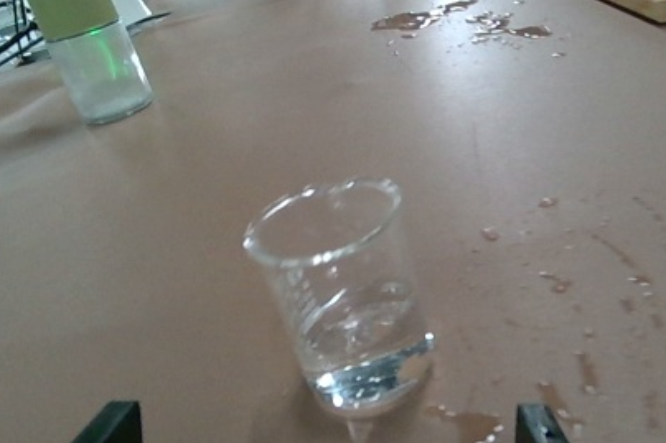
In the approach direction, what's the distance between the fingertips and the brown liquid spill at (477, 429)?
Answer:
0.7 in
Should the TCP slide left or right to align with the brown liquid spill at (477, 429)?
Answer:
right
